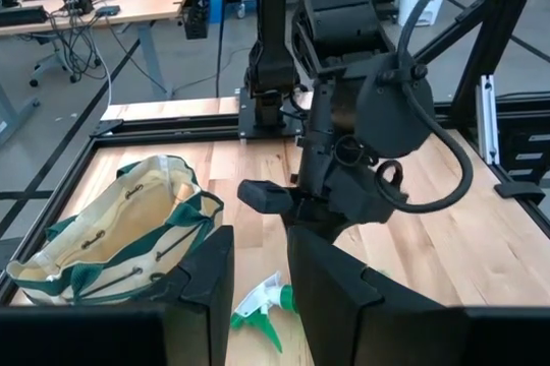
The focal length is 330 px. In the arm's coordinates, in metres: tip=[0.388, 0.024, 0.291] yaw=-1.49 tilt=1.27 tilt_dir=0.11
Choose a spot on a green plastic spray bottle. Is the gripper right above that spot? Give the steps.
Green plastic spray bottle: at (272, 294)
Spot straight below the gripper: below the picture
Error right in the picture ≈ 0.012 m
Error up in the picture ≈ 0.158 m
Picture right, in the arm's axes = (cos(yaw), sin(yaw)) = (cos(-1.49), sin(-1.49)) = (0.081, -0.997)
Picture up, in the arm's axes = (-sin(yaw), cos(yaw)) = (0.997, 0.081)
Move = error right × picture right + error up × picture up = 0.012 × (0.081, -0.997) + 0.158 × (0.997, 0.081) = (0.158, 0.001) m
Target = tip + move = (0.388, 0.024) + (0.158, 0.001) = (0.546, 0.025) m
Distance to move = √(0.158² + 0.001²) = 0.158 m
Lined up (within 0.02 m)? 0.158 ≥ 0.02, so no
